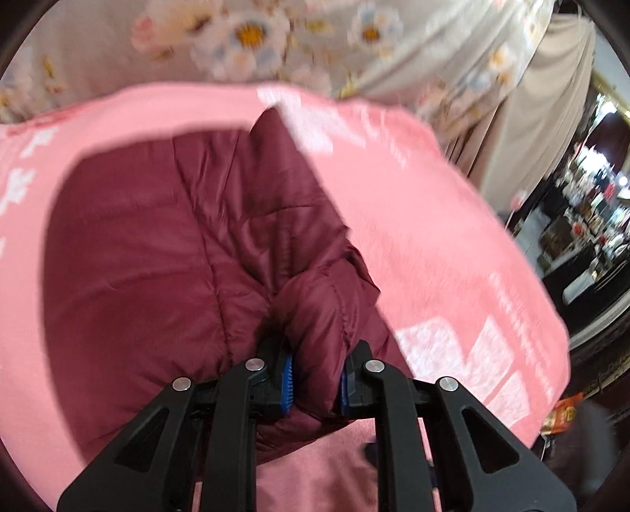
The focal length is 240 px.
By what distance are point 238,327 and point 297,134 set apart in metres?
0.393

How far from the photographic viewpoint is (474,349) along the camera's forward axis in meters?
0.253

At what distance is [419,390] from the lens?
6.6 centimetres

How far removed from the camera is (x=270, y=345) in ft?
0.282

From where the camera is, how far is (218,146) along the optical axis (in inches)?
7.47

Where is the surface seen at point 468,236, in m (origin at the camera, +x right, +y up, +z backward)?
(0.311, 0.037, -0.418)

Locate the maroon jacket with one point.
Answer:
[165,252]

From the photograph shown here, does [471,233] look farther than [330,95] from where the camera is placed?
No

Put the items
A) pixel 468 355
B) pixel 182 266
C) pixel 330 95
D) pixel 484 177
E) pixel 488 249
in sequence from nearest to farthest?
pixel 182 266 < pixel 468 355 < pixel 488 249 < pixel 330 95 < pixel 484 177

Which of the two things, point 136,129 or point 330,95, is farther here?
point 330,95

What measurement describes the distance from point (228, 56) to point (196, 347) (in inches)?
22.53

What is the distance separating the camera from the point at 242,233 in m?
0.160

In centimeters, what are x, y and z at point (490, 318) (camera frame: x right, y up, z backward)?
(27.7, -9.9, -29.9)

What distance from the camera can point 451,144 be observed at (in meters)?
0.765

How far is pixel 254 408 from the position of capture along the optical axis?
0.061 metres

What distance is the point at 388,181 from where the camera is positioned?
429 mm

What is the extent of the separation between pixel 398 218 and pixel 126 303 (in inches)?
14.39

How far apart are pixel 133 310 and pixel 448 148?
1030 millimetres
